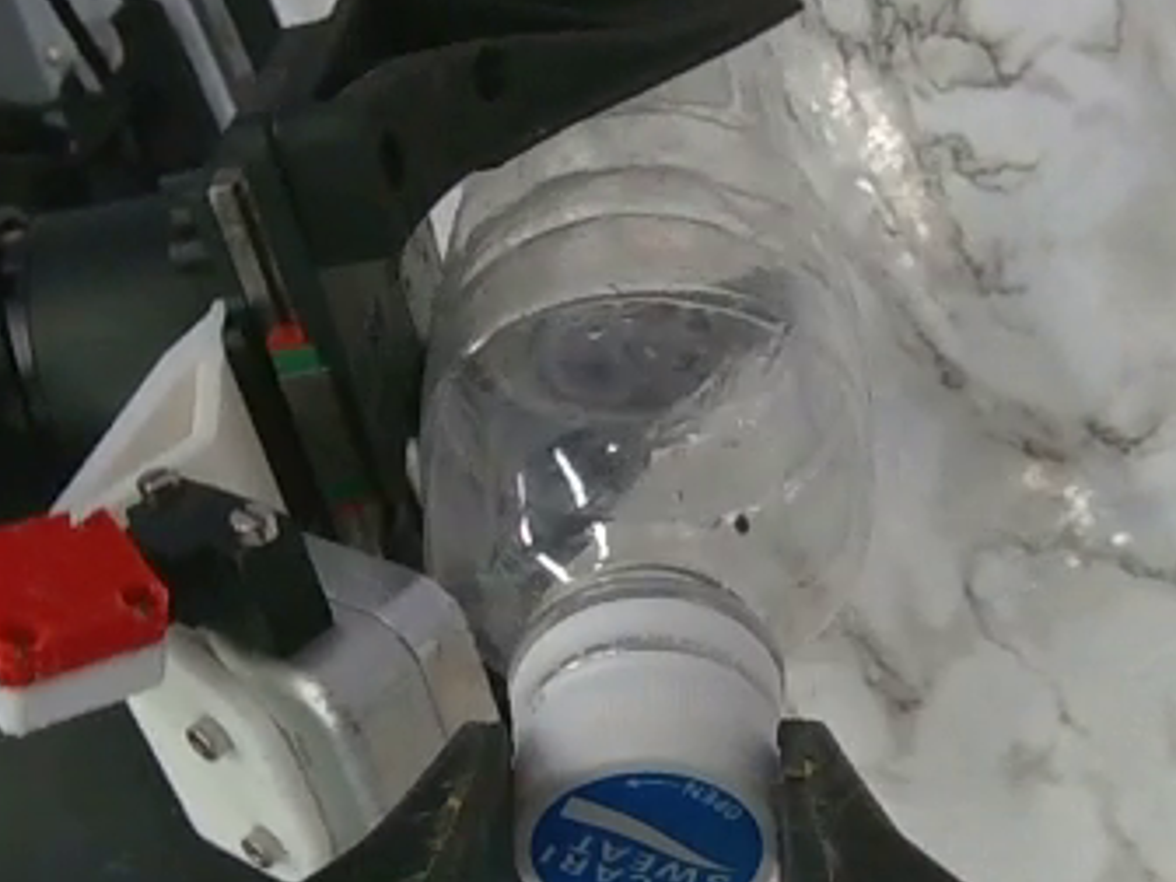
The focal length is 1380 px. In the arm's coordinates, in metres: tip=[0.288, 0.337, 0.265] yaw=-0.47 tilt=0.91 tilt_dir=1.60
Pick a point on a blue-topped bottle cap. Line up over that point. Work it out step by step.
Blue-topped bottle cap: pixel (649, 848)
Going straight down, the gripper lands at: (653, 749)
Offset right in the image ≈ 0.005 m
Offset up in the image ≈ -0.008 m
Image right, in the arm's axes = (cos(yaw), sin(yaw)) = (cos(-0.47), sin(-0.47)) = (0.892, -0.453)
Image up, in the arm's axes = (-sin(yaw), cos(yaw)) = (0.453, 0.892)
Move = offset right · image right + offset up · image up = 0.005 · (0.892, -0.453) + (-0.008) · (0.453, 0.892) = (0.001, -0.009) m
Goal = tip + move = (0.288, 0.337) + (0.001, -0.009) = (0.289, 0.328) m
Distance to move = √(0.001² + (-0.009)²) = 0.009 m
Already lined up (within 0.02 m)? 0.009 < 0.02, so yes
